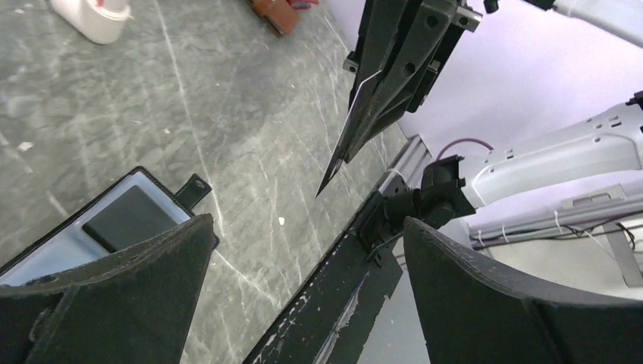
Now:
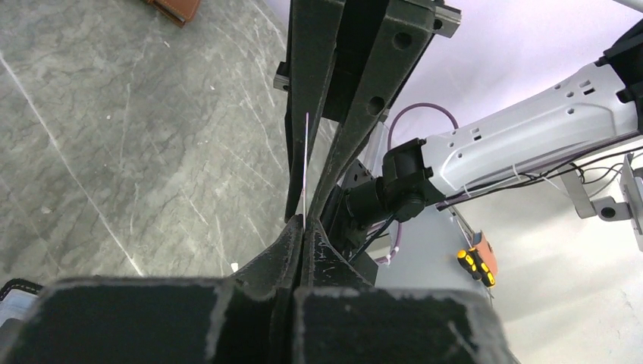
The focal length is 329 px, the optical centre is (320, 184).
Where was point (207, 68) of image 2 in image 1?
[292, 71]
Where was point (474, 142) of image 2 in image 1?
[506, 160]
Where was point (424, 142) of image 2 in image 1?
[462, 158]
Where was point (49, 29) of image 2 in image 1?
[195, 20]
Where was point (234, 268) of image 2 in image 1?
[281, 222]
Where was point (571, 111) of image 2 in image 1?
[597, 140]
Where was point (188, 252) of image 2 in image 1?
[250, 196]
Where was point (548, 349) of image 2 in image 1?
out of view
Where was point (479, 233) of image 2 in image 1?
hidden
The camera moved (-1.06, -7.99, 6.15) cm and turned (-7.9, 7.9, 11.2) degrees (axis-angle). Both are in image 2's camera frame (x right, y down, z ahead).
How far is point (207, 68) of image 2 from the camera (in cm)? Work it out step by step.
In image 1: (292, 71)
Lens distortion: small
Corrected for the turn = (292, 71) rotated by (7.9, -7.9, -11.2) degrees = (214, 27)
Disparity in y = 27 - 68 = -41 px
Pixels from centre = 27 - 184 = -157 px
Depth = (focal length · move down - pixels from centre · move ahead) / disparity = (329 · (-7.99) - (-157) · 6.15) / (-41) = (-2628.71 - (-965.55)) / (-41) = -1663.16 / (-41) = 40.6 cm
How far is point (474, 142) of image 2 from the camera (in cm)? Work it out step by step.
In image 1: (506, 160)
Lens distortion: small
Corrected for the turn = (506, 160) rotated by (7.9, -7.9, -11.2) degrees = (442, 87)
Disparity in y = 87 - 142 = -55 px
Pixels from centre = 87 - 184 = -97 px
Depth = (focal length · move down - pixels from centre · move ahead) / disparity = (329 · (-7.99) - (-97) · 6.15) / (-55) = (-2628.71 - (-596.55)) / (-55) = -2032.16 / (-55) = 36.9 cm
